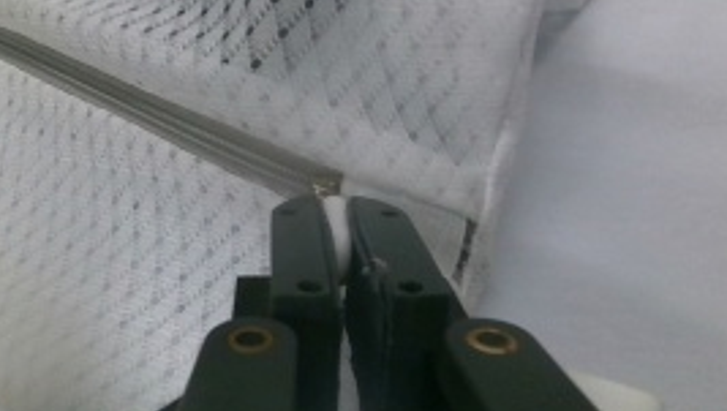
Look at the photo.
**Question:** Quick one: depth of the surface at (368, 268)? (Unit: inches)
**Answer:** approx. 3.4 inches

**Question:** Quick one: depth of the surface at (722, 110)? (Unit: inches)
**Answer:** approx. 5.8 inches

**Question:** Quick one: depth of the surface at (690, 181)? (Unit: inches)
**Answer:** approx. 5.5 inches

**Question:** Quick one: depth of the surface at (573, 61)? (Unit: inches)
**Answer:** approx. 6.3 inches

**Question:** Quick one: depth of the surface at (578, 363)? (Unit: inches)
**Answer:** approx. 5.0 inches

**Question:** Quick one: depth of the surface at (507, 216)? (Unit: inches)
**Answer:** approx. 5.2 inches

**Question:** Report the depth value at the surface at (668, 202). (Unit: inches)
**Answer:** approx. 5.4 inches

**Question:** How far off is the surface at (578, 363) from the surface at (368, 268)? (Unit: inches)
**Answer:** approx. 2.5 inches

